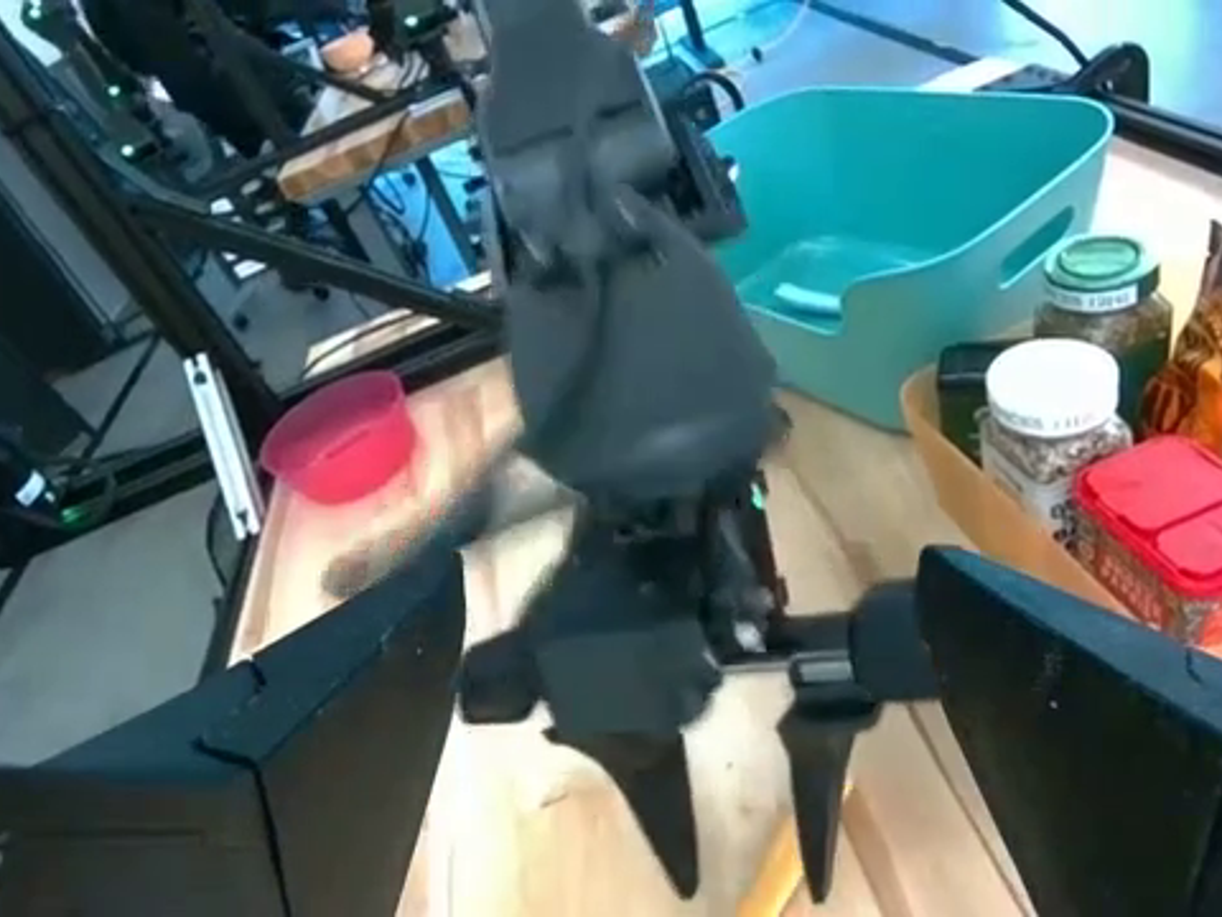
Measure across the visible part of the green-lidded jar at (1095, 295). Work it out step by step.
Actual size: about 6.9 cm
Edges: (1052, 253), (1165, 363)
Apparent size = sqrt((1165 - 1052)^2 + (363 - 253)^2) = 158 px
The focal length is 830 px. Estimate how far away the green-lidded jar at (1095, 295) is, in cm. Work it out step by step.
Distance from the camera = focal length * actual size / apparent size = 830 * 6.9 / 158 = 36.2 cm
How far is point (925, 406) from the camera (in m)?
0.402
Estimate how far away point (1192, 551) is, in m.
0.265
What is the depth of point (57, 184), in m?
0.577
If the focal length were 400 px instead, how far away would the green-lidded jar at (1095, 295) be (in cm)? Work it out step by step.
Distance from the camera = focal length * actual size / apparent size = 400 * 6.9 / 158 = 17.5 cm
